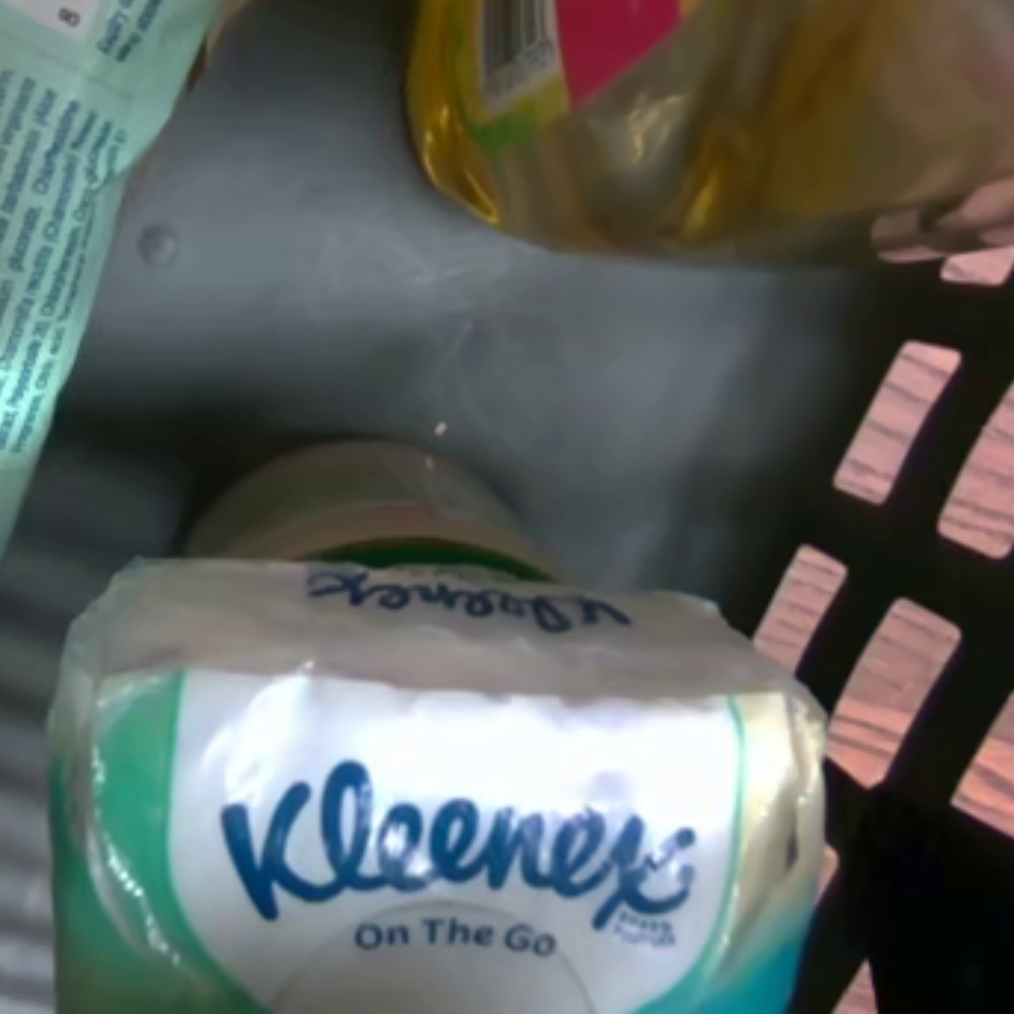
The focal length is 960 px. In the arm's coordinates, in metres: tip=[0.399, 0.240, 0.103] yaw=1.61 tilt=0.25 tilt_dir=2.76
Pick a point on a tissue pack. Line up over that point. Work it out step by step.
Tissue pack: at (433, 808)
Where the gripper would land: (325, 569)
Gap right in the picture ≈ 0.002 m
Gap up in the picture ≈ 0.021 m (as if seen from straight overhead; perspective puts the point's pixel below the landing spot)
Picture right, in the arm's axes = (cos(yaw), sin(yaw)) = (cos(1.61), sin(1.61)) = (-0.039, 0.999)
Picture up, in the arm's axes = (-sin(yaw), cos(yaw)) = (-0.999, -0.039)
Move = gap right × picture right + gap up × picture up = 0.002 × (-0.039, 0.999) + 0.021 × (-0.999, -0.039) = (-0.021, 0.001) m
Goal = tip + move = (0.399, 0.240) + (-0.021, 0.001) = (0.378, 0.241) m
Length of the move = √((-0.021)² + 0.001²) = 0.021 m
Lined up already (within 0.02 m)? 0.021 ≥ 0.02, so no
